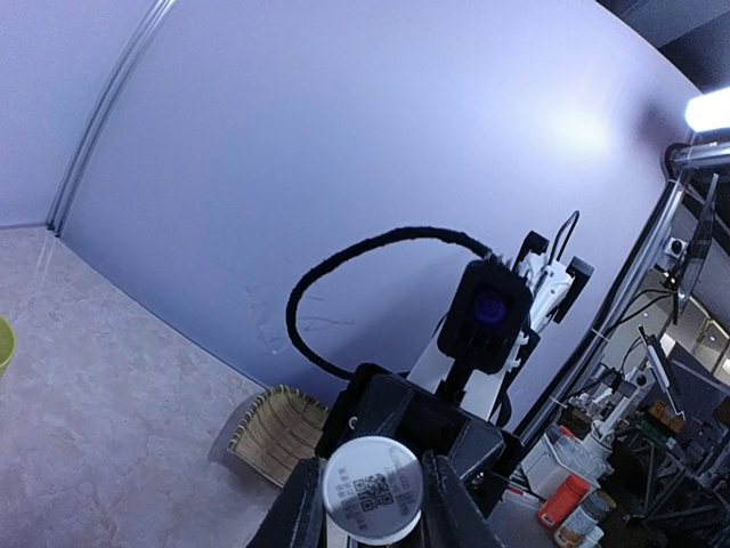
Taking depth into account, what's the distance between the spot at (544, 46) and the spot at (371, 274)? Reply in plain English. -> approx 51.8 centimetres
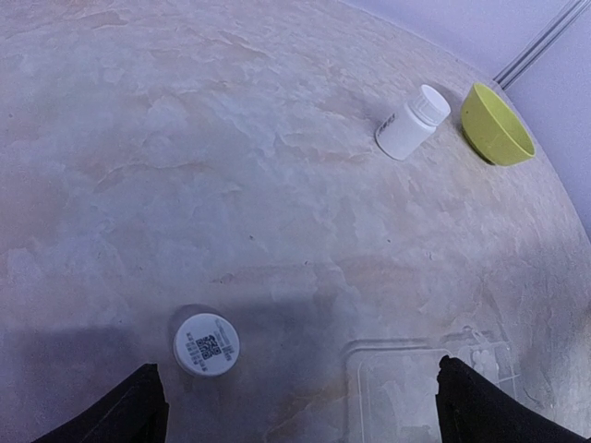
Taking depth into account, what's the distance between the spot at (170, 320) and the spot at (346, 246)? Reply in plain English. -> approx 10.4 centimetres
